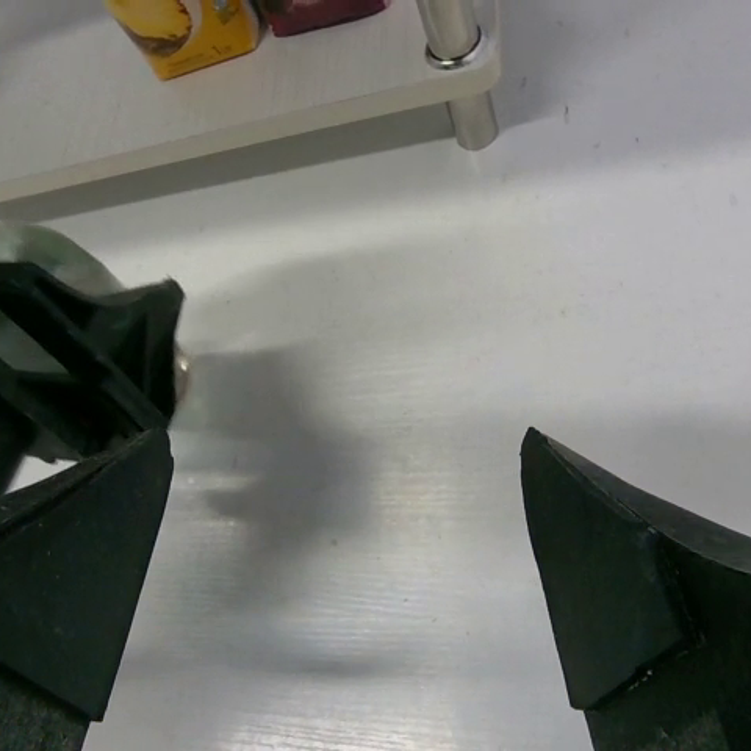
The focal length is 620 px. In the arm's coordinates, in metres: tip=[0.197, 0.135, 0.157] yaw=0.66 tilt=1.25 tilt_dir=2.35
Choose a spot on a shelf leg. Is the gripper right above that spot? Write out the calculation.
Shelf leg: pixel (454, 38)
Where the gripper would land: (471, 522)
Offset right in the image ≈ 0.019 m (as if seen from straight overhead; perspective puts the point's pixel left of the landing spot)
Offset up in the image ≈ 0.215 m
Image right, in the arm's axes = (cos(yaw), sin(yaw)) = (cos(0.66), sin(0.66)) = (0.790, 0.613)
Image up, in the arm's axes = (-sin(yaw), cos(yaw)) = (-0.613, 0.790)
Move = offset right * image right + offset up * image up = 0.019 * (0.790, 0.613) + 0.215 * (-0.613, 0.790) = (-0.117, 0.181) m
Goal = tip + move = (0.197, 0.135) + (-0.117, 0.181) = (0.080, 0.316) m
Length of the move = sqrt((-0.117)^2 + 0.181^2) = 0.216 m
Lined up (within 0.02 m)? 0.216 >= 0.02, so no
